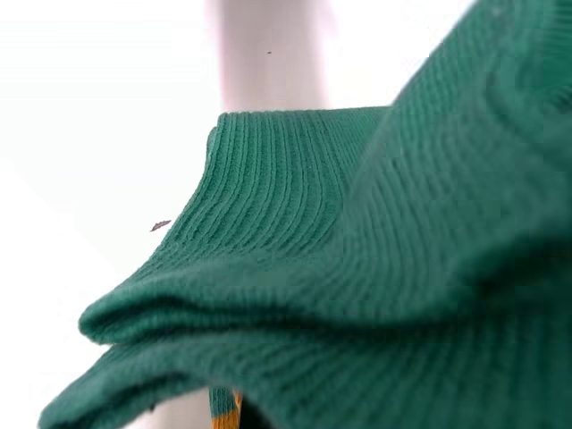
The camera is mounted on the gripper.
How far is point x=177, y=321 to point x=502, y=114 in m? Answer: Best guess: 0.102 meters.
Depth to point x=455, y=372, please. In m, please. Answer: It's roughly 0.067 meters from the lens.
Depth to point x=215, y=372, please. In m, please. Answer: About 0.063 meters from the camera.
